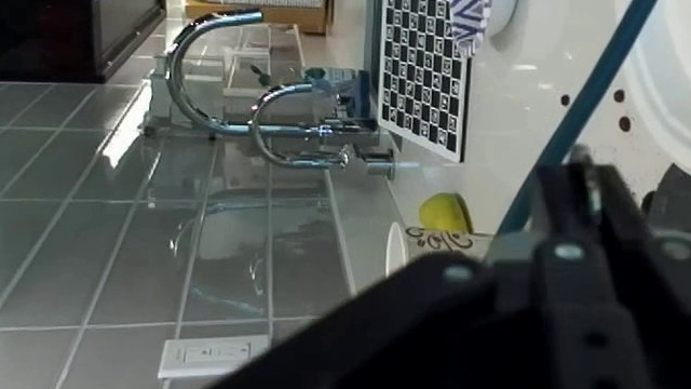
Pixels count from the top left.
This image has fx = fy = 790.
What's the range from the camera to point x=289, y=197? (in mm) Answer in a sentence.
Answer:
The distance between the lens and point x=289, y=197 is 1366mm.
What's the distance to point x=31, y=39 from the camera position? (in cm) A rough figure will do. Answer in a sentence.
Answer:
The depth of point x=31, y=39 is 207cm.
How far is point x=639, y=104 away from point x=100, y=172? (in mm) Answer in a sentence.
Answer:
The real-world distance between point x=639, y=104 and point x=100, y=172 is approximately 1194mm.
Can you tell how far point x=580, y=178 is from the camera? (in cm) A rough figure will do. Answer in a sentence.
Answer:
From where the picture was taken, point x=580, y=178 is about 16cm away.
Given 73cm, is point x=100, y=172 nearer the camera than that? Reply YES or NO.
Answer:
NO
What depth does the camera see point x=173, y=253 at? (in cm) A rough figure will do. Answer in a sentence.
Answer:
In camera coordinates, point x=173, y=253 has a depth of 113cm.
